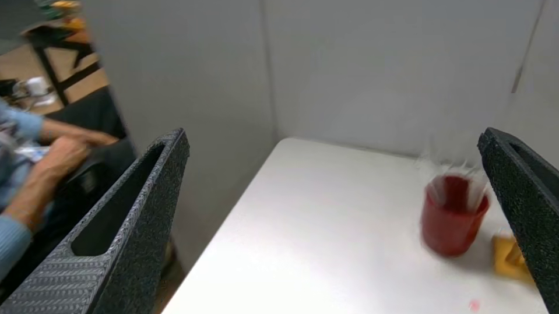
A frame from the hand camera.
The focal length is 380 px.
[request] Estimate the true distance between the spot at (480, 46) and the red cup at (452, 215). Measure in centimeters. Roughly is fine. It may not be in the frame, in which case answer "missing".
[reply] They're about 26 cm apart.
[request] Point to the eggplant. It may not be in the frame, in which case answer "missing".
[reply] missing
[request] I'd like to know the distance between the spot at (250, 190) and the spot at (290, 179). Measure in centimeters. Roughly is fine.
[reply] The distance is about 7 cm.
